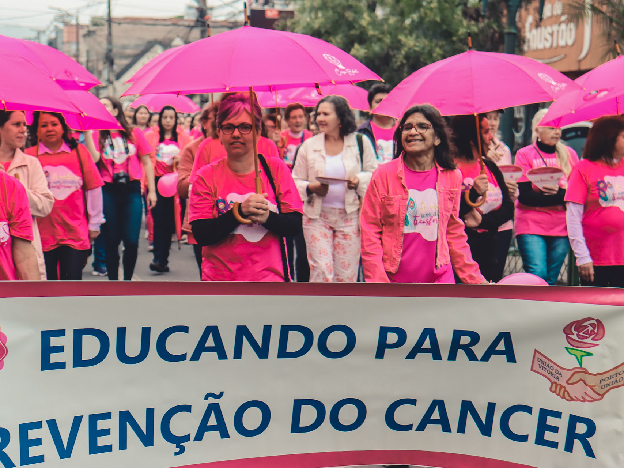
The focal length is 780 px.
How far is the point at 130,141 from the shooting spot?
7.81 metres

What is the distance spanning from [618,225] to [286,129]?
5893 millimetres

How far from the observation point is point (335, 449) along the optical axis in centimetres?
331

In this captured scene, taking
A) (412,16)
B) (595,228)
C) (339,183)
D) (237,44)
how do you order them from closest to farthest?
(237,44)
(595,228)
(339,183)
(412,16)

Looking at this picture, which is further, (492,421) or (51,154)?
(51,154)

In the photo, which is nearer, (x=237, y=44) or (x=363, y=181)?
(x=237, y=44)

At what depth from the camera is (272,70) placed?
393cm

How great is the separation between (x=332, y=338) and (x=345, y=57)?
1.95 meters

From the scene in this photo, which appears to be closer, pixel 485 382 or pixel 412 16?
pixel 485 382

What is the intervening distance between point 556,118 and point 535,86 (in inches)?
30.1

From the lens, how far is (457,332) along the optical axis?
3.27 m

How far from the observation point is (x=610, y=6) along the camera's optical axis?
45.6 feet

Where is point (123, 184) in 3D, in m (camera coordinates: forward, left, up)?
(7.65, 1.84, 0.48)

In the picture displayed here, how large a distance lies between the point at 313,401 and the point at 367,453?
0.32 metres

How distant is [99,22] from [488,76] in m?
67.7

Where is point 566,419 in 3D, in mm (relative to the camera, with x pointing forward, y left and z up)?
(3207, -1044, -761)

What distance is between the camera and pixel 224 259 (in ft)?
13.5

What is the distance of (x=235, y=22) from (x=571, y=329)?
215 feet

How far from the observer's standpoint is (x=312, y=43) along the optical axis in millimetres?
4313

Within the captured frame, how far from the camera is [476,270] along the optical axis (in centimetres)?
440

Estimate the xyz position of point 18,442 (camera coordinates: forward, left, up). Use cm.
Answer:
(298, 112, -79)

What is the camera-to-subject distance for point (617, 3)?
13.9m

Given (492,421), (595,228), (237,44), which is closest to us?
(492,421)
